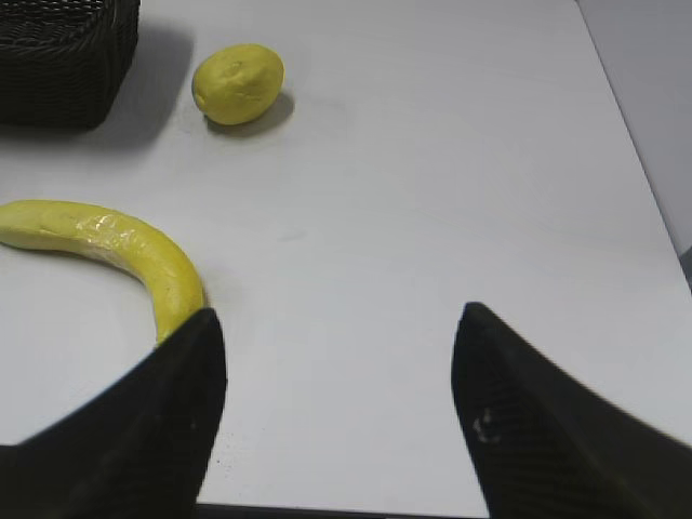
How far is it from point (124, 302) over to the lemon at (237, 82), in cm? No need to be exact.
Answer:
21 centimetres
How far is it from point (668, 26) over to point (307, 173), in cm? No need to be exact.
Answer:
37 centimetres
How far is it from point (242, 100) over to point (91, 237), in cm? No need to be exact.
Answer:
18 centimetres
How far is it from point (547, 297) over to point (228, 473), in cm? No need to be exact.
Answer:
26 centimetres
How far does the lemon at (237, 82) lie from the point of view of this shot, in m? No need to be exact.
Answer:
0.47 metres
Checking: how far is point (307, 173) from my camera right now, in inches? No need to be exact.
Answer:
19 inches
